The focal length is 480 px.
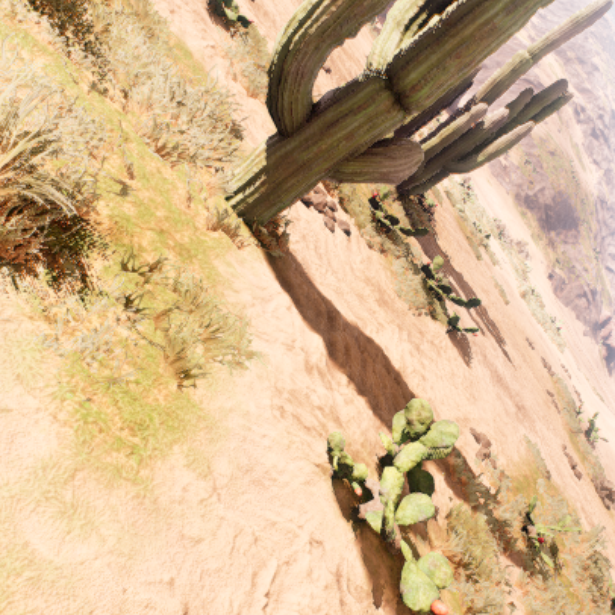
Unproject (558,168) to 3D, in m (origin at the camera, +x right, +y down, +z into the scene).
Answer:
(20.00, -10.99, 36.85)

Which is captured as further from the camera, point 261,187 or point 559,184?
point 559,184

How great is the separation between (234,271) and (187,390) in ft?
3.14

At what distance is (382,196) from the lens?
606 cm

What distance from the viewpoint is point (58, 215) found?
1.91 metres

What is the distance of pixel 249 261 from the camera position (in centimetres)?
310

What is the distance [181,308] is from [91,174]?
29.2 inches

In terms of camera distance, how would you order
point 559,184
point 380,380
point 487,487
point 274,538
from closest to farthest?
1. point 274,538
2. point 380,380
3. point 487,487
4. point 559,184

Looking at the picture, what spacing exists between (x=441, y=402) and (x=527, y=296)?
47.6ft

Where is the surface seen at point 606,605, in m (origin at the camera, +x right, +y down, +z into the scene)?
(3.63, 3.62, 5.26)

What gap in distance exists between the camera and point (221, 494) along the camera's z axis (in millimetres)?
1943

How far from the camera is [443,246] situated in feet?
30.1

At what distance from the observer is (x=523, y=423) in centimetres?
711

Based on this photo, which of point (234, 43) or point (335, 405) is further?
point (234, 43)

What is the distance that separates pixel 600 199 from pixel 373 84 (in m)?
63.4

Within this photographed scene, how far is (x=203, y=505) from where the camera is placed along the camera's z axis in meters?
1.84

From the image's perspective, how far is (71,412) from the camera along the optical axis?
1.66 m

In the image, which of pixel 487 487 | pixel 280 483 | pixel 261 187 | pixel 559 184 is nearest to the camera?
pixel 280 483

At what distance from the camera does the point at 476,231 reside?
45.6 ft

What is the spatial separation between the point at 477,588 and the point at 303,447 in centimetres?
192

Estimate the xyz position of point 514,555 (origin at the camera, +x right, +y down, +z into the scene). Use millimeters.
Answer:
(1922, 2307, 4163)

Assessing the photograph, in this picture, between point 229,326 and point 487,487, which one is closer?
point 229,326

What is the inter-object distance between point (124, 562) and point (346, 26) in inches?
104
